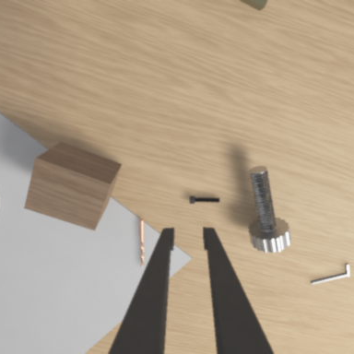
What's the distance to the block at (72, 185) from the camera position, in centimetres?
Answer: 20 centimetres
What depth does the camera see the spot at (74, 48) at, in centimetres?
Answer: 22 centimetres
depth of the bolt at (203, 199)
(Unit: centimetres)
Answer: 26 centimetres
